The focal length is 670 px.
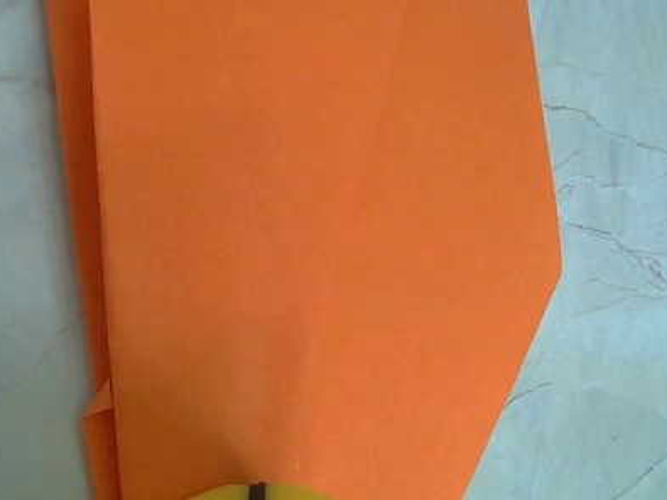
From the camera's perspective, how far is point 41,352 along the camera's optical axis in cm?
7.3

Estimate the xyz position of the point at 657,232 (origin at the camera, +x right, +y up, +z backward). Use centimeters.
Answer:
(8.0, 0.4, -17.6)

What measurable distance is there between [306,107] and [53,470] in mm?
59

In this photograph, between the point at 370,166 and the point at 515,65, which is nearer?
the point at 370,166

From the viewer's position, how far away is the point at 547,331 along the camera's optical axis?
0.145m

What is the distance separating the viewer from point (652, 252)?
17.5cm

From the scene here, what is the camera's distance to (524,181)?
0.441 ft

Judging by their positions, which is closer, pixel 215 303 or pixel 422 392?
pixel 215 303

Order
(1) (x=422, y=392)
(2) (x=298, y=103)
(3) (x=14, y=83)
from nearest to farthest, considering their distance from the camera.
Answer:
(3) (x=14, y=83) → (2) (x=298, y=103) → (1) (x=422, y=392)

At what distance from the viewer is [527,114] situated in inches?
5.30

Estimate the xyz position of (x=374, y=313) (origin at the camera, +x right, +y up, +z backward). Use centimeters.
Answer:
(0.6, -1.0, -10.8)

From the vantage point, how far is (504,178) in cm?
12.9

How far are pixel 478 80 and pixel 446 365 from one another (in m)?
0.051

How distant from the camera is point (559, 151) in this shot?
0.476 ft

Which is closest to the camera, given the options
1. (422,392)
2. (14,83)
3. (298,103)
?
(14,83)

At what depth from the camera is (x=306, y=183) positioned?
9.6 cm

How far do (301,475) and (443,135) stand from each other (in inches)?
2.41

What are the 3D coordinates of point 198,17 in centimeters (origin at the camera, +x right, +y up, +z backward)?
(-1.7, 3.0, -8.4)

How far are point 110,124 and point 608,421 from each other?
0.452 ft

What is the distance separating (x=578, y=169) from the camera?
15.1 centimetres

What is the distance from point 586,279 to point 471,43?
0.206ft

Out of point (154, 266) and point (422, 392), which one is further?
point (422, 392)
